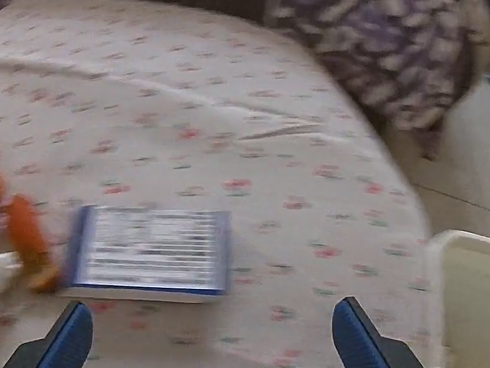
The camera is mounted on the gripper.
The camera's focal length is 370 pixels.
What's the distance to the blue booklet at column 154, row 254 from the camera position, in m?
The blue booklet at column 154, row 254 sits 0.213 m from the camera.
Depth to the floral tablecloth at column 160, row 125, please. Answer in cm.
The distance from the camera to the floral tablecloth at column 160, row 125 is 29.3 cm.
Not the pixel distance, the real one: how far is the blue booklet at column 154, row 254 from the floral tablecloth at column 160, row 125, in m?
Going straight from the blue booklet at column 154, row 254 to the floral tablecloth at column 160, row 125 covers 0.125 m.
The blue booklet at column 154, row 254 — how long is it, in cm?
Taking its longest dimension, the blue booklet at column 154, row 254 measures about 10.0 cm.
